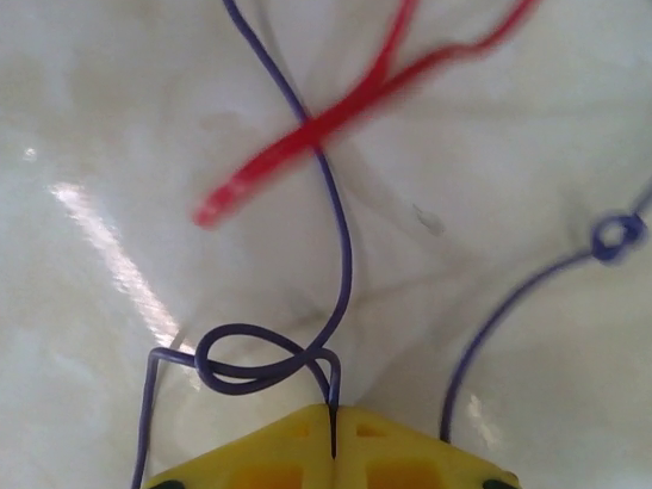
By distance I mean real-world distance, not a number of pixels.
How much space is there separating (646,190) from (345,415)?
0.070m

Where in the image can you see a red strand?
[352,109]

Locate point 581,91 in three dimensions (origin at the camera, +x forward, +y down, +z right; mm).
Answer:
(85, -28, 47)

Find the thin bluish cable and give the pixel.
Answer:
(347, 264)

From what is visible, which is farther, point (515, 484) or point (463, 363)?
point (463, 363)

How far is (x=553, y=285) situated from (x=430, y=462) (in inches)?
1.70

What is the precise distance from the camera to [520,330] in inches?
3.59

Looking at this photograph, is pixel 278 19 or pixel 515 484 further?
pixel 278 19

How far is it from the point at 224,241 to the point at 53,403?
0.049 metres

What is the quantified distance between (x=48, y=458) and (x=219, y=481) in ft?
0.180

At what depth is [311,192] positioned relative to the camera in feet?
0.290

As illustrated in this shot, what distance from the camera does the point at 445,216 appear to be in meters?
0.089

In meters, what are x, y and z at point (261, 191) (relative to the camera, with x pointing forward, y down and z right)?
(0.088, -0.010, -0.012)

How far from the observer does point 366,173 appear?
8.8 centimetres

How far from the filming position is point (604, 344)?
0.091 m

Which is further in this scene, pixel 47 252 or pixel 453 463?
pixel 47 252

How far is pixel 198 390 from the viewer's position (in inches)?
3.68

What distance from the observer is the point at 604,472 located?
9.5 centimetres

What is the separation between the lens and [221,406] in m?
0.094
